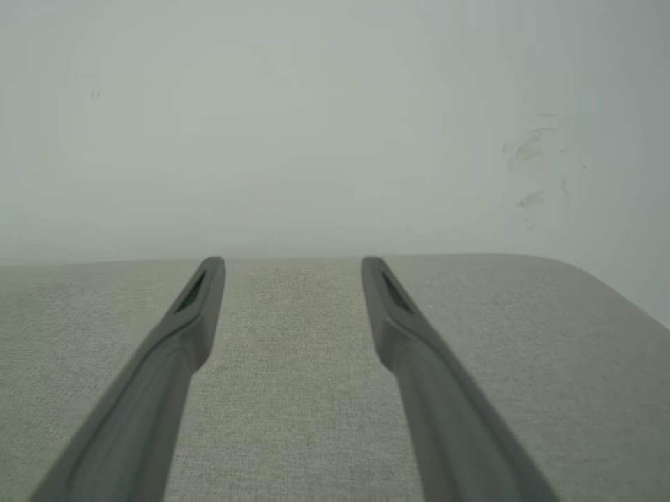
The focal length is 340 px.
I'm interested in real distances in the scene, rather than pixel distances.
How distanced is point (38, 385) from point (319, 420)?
240 millimetres

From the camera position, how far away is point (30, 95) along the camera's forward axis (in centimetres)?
52.3

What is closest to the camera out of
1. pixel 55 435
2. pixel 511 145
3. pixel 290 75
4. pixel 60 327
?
pixel 55 435

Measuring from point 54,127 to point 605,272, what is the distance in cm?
108.4

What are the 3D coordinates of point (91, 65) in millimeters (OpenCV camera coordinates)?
(-409, -316, 512)

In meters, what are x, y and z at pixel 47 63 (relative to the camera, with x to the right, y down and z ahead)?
(-0.489, -0.323, 0.505)

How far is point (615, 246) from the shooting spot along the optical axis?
69.8 cm

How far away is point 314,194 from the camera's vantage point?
24.65 inches

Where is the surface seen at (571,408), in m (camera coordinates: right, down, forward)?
(0.169, 0.113, 0.262)

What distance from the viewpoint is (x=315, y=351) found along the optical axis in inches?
11.81

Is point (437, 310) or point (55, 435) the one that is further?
point (437, 310)

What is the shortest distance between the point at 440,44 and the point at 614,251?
513mm

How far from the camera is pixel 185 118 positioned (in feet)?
1.830

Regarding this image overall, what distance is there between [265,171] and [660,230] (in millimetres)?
744

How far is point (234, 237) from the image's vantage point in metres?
0.652

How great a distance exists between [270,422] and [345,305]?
6.12 inches

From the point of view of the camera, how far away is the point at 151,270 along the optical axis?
451 millimetres

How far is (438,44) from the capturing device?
0.539 meters

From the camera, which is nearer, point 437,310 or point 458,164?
point 437,310

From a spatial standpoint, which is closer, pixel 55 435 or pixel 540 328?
pixel 55 435

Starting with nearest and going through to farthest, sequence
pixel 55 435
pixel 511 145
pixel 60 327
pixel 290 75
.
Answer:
1. pixel 55 435
2. pixel 60 327
3. pixel 290 75
4. pixel 511 145

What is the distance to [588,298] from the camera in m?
0.400
